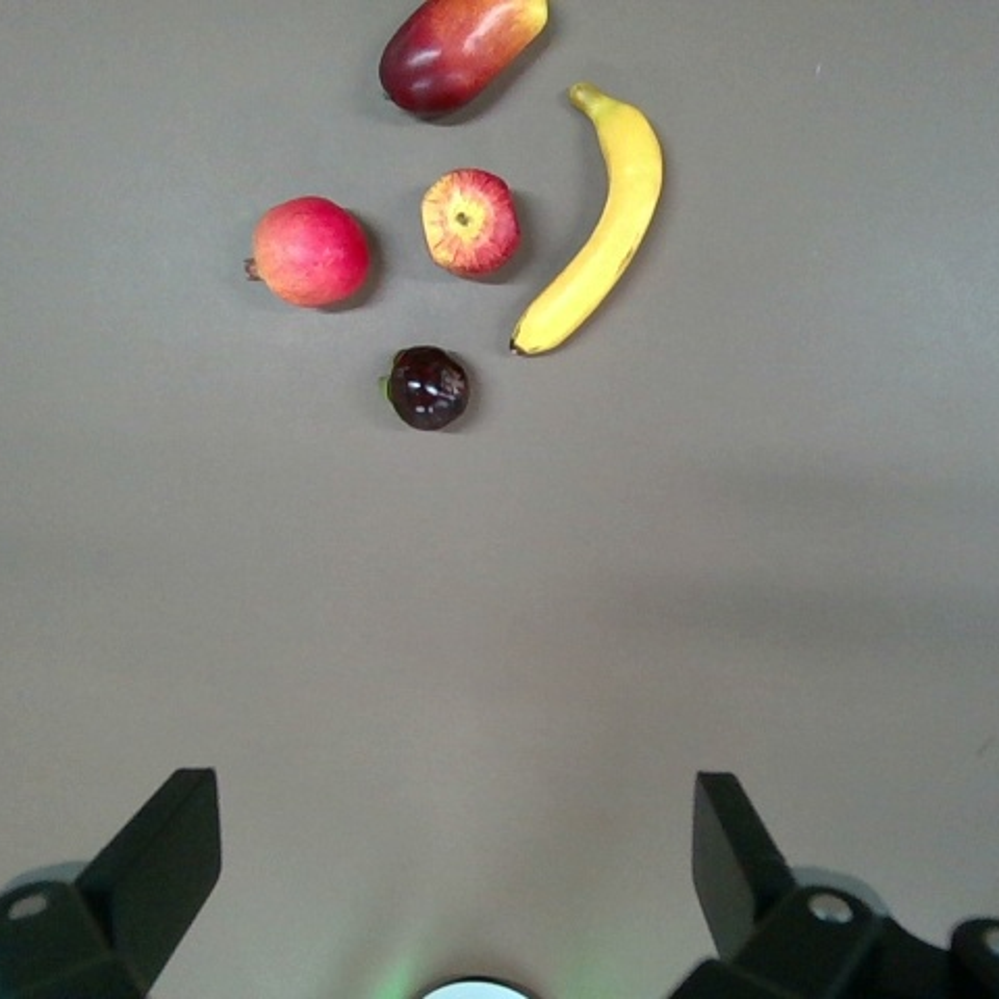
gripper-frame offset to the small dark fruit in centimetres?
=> 4.5 left, 11.3 up, 42.2 forward
